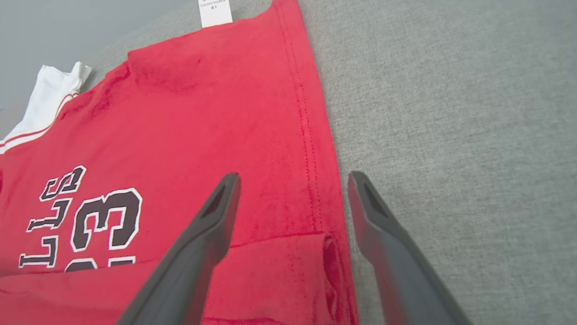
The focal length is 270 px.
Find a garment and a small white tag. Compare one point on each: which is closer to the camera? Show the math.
Garment: at (205, 111), depth ≈ 19.1 cm
Small white tag: at (215, 4), depth ≈ 21.8 cm
Comparison: 19.1 < 21.8
Answer: garment
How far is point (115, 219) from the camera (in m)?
0.191
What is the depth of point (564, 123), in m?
0.113
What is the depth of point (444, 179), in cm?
12.3
